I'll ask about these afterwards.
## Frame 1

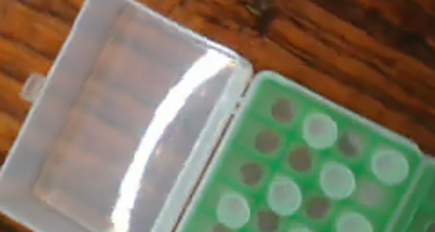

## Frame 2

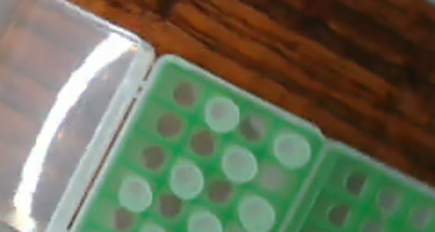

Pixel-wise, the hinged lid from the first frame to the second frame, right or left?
left

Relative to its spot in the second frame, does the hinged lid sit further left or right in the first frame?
right

